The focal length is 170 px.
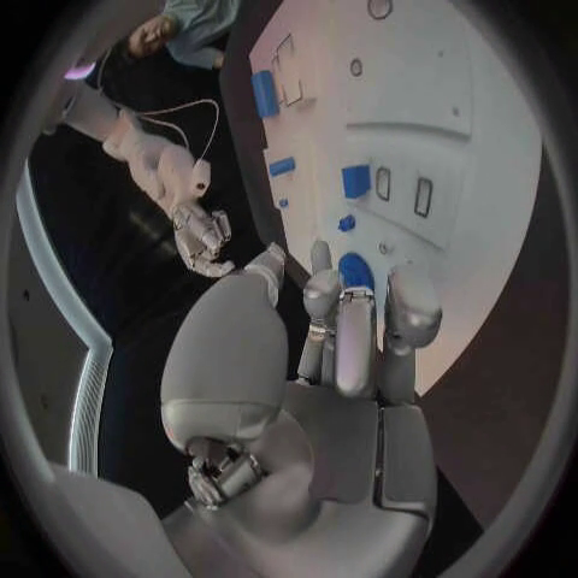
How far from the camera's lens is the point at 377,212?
0.134m

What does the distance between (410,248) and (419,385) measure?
150 millimetres

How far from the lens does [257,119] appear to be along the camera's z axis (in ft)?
0.917

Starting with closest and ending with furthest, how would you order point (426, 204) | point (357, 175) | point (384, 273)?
1. point (426, 204)
2. point (357, 175)
3. point (384, 273)

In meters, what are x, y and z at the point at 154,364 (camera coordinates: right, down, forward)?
(-0.830, 0.366, 0.753)

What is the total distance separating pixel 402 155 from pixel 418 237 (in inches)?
2.21

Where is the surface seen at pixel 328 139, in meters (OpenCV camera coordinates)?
(0.043, -0.137, 0.151)

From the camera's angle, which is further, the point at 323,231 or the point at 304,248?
the point at 304,248

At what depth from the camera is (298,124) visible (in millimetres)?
180

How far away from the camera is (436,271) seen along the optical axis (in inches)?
4.16

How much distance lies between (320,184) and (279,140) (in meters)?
0.114

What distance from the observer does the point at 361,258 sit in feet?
0.622

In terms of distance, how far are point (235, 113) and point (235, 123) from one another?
0.113ft

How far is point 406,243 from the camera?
0.411ft

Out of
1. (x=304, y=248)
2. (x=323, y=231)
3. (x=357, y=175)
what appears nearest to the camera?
(x=357, y=175)

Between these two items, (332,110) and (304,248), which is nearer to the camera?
(332,110)

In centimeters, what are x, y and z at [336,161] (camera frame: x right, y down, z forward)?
(5.2, -11.5, 15.7)

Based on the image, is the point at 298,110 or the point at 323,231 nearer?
the point at 298,110

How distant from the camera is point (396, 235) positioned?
0.432ft

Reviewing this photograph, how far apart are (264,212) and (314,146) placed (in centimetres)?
34.7

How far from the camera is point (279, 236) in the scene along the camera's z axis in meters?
0.449

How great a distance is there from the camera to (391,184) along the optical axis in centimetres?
10.8

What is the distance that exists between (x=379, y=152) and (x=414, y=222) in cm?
5.5
